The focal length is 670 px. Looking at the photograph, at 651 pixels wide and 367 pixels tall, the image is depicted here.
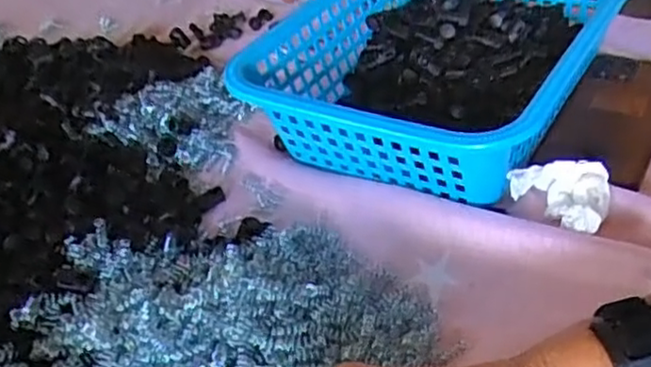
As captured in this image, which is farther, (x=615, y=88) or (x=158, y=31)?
(x=158, y=31)

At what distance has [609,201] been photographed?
402mm

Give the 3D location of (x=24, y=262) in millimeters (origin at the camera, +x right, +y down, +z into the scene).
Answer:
(-173, 48, 424)

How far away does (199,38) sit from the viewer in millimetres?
694

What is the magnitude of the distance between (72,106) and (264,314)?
0.273 metres

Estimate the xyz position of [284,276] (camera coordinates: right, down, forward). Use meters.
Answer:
(-0.022, 0.054, 0.393)

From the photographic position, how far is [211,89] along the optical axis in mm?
590

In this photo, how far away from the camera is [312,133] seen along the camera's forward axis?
466mm

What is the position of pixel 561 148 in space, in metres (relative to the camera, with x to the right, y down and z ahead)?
(0.171, -0.026, 0.472)

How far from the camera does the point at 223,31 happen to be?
0.702 m

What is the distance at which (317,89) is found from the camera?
543 millimetres

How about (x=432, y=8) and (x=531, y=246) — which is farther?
(x=432, y=8)

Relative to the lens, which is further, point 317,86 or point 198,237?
point 317,86

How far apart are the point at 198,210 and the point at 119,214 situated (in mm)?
51

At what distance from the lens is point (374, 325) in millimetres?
365

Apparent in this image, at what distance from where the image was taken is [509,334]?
1.168ft

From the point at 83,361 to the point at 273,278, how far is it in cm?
10.8

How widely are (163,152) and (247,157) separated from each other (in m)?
0.061

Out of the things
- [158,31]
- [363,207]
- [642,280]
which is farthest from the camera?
[158,31]

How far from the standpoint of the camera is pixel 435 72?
1.707 ft

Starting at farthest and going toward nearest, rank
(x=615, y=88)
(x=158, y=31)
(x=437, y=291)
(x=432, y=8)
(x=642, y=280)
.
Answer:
1. (x=158, y=31)
2. (x=432, y=8)
3. (x=615, y=88)
4. (x=437, y=291)
5. (x=642, y=280)

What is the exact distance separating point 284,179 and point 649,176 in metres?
0.257

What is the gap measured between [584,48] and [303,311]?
24.7 cm
